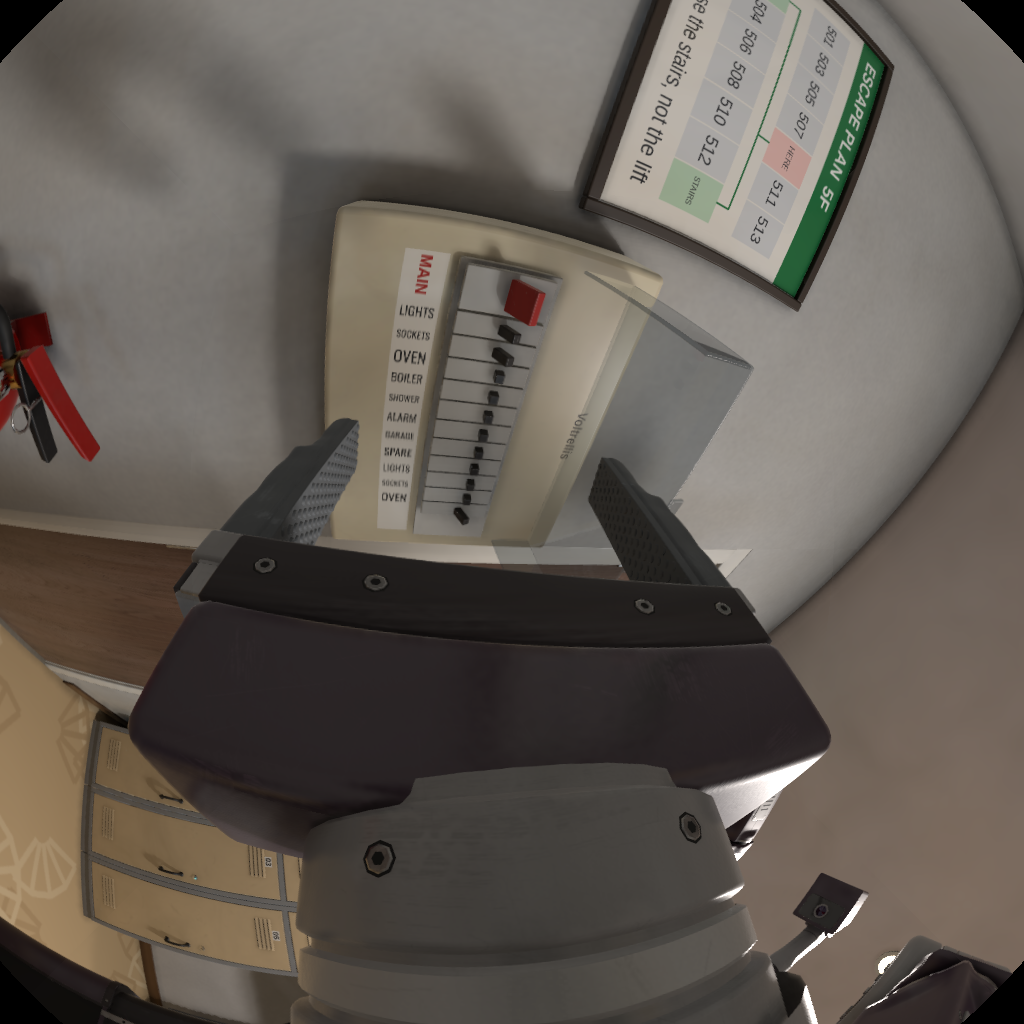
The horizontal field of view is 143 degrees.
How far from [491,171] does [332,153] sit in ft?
0.41

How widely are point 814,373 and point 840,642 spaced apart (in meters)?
0.97

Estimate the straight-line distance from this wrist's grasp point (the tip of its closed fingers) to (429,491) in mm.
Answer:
190

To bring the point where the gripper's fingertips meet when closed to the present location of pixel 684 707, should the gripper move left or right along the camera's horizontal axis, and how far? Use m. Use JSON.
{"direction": "right", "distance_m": 0.041}

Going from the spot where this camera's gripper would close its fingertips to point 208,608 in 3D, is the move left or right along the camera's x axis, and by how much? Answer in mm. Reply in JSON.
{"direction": "left", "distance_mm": 32}

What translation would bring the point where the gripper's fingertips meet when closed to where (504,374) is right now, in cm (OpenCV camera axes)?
(0.9, -7.7, 10.2)

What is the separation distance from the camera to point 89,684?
0.81 m

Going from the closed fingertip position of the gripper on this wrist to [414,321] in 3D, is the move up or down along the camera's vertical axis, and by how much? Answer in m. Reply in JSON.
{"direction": "up", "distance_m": 0.110}

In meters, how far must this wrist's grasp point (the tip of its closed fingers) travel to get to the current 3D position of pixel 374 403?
0.16

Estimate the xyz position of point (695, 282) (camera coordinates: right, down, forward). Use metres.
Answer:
(0.182, -0.227, 0.334)

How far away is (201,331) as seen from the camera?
279 mm

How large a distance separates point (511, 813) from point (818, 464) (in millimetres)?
774

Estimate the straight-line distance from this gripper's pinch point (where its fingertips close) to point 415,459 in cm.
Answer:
18.2

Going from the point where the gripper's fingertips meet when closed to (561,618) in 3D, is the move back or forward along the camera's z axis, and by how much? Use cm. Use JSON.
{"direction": "back", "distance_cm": 11.5}

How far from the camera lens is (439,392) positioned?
0.987 feet

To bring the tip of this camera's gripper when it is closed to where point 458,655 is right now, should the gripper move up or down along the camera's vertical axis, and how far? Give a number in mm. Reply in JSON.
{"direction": "down", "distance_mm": 44}

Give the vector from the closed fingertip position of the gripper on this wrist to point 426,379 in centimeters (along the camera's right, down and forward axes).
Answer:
(-5.0, -7.8, 11.3)

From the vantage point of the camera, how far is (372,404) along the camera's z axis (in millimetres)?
303

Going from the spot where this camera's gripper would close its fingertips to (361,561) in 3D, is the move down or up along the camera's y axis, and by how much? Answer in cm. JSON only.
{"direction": "down", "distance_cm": 3.2}

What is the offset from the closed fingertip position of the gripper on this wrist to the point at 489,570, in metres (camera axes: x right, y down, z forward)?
(0.011, 0.034, -0.107)
